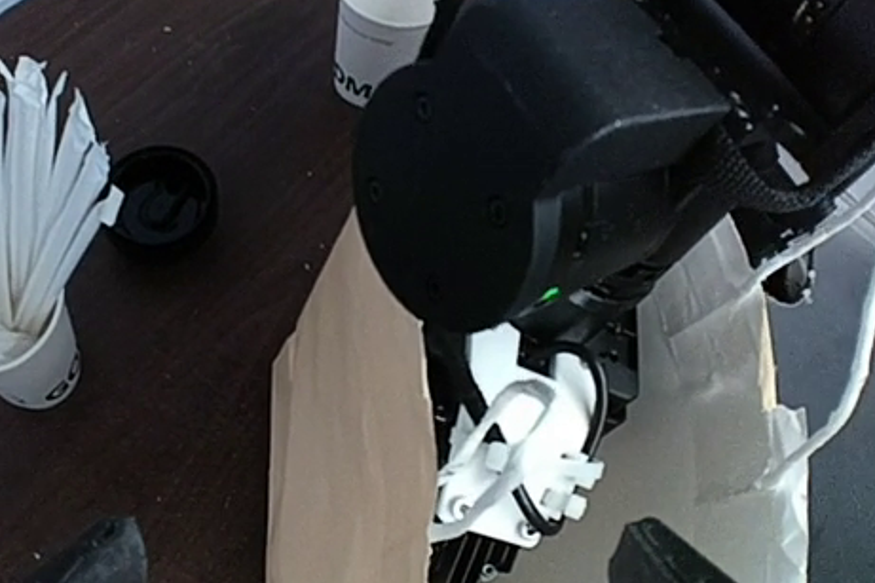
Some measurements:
> my fingertips and the black lid: how far apart?
[A] 70cm
[B] 40cm
[C] 122cm
[D] 214cm
B
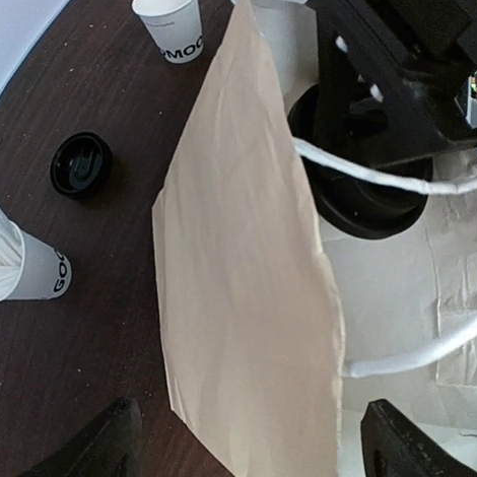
> my fingertips and the lidless white cup @ (x=168, y=12): how far apart?
[A] 166cm
[B] 68cm
[C] 43cm
[D] 106cm
C
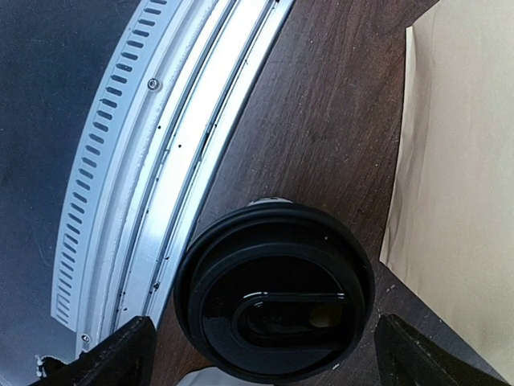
> my fingertips and the black lid: how far apart? I need it in centimeters. Round it.
2cm
